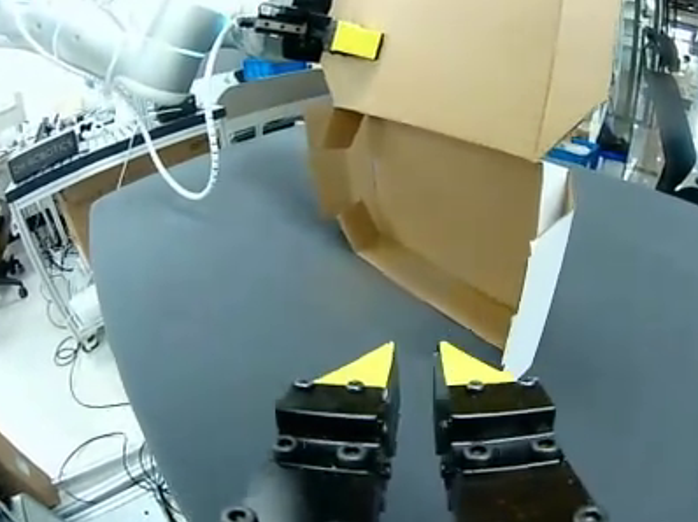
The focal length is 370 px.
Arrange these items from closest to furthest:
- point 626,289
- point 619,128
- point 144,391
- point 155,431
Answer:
point 155,431 < point 144,391 < point 626,289 < point 619,128

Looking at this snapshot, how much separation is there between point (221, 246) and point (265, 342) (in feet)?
0.565

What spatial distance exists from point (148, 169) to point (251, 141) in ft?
2.360

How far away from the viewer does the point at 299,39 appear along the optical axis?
286 millimetres

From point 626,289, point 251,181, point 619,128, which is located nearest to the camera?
point 626,289

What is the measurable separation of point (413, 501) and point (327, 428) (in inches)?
5.42

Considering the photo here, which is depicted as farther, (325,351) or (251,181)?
(251,181)

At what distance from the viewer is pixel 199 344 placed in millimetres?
292

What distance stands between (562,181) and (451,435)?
0.519 feet

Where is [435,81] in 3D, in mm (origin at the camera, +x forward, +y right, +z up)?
(200, 50, 109)

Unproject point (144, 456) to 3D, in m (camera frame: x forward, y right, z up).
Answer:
(0.203, -0.148, -0.138)

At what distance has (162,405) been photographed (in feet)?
0.786

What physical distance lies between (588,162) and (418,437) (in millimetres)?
2453

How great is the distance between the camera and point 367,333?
29.0 cm

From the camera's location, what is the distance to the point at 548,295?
0.204 meters

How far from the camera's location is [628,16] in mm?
1579

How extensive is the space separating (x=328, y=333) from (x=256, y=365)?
64mm

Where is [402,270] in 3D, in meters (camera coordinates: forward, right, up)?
(0.348, 0.050, -0.009)

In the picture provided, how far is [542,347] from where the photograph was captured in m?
0.248

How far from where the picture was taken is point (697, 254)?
29.4cm

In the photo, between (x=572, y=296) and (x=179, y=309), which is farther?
(x=179, y=309)

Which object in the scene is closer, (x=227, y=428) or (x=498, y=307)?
(x=227, y=428)

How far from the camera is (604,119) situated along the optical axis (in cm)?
202.2
